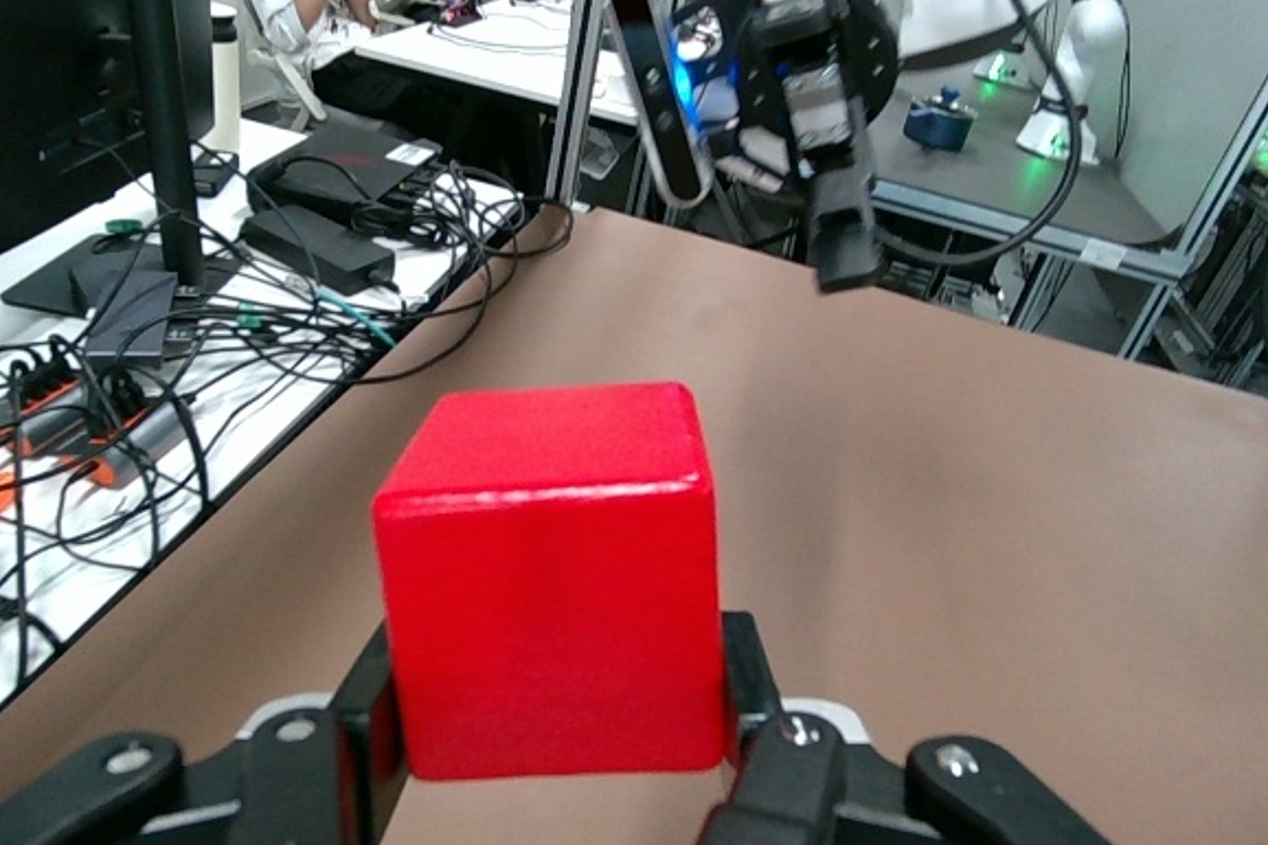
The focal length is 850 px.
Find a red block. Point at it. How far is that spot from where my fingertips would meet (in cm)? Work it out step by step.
Where the fingertips would meet: pixel (570, 653), depth ≈ 16.4 cm
Red block: pixel (545, 514), depth ≈ 12.0 cm
Ahead = object depth − fingertip depth = 12.0 − 16.4 = -4.4 cm
Right of the fingertips ≈ -0.1 cm
Down from the fingertips ≈ -3.7 cm
Straight-line distance = √(ahead² + right² + down²) = √((-4.4)² + (-0.1)² + (-3.7)²) = 5.7 cm
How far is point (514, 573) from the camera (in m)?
0.122
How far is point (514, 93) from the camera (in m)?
2.111
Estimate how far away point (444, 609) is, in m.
0.124
